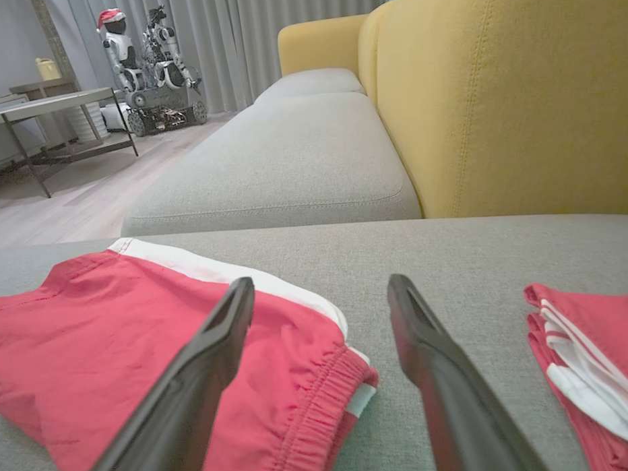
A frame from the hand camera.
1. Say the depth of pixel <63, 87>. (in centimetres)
~265.0 cm
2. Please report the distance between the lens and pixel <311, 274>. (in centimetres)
~30.2 cm
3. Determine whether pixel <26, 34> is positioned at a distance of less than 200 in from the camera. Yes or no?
yes
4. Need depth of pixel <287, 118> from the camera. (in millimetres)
~1029 mm
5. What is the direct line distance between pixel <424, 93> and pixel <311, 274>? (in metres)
~0.427 m
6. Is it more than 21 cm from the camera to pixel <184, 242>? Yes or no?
yes
